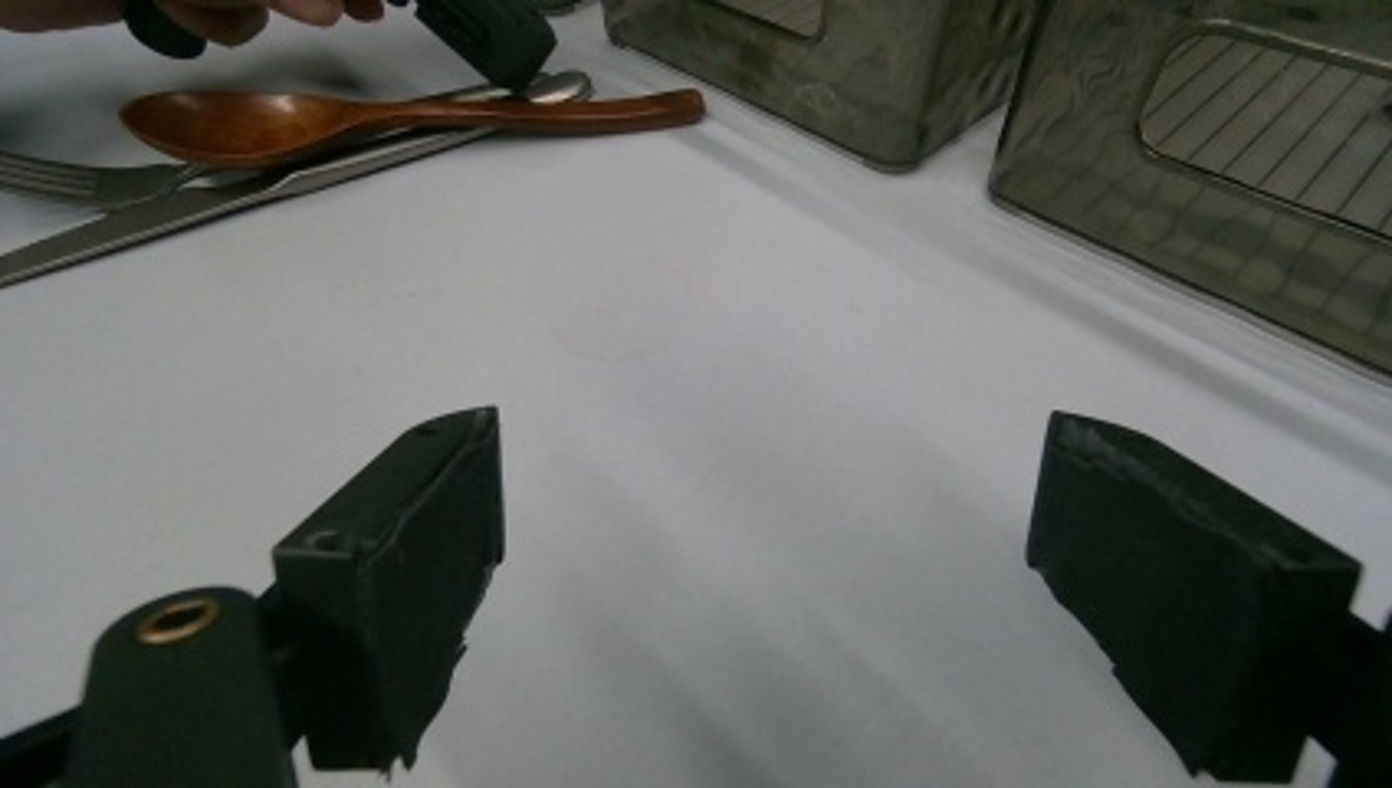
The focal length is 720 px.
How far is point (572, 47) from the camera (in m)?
0.29
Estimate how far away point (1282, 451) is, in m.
0.15
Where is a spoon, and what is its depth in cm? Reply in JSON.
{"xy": [218, 129], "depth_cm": 22.2}
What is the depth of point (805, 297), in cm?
19.0
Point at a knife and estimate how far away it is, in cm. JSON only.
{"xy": [136, 221], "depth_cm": 22.2}
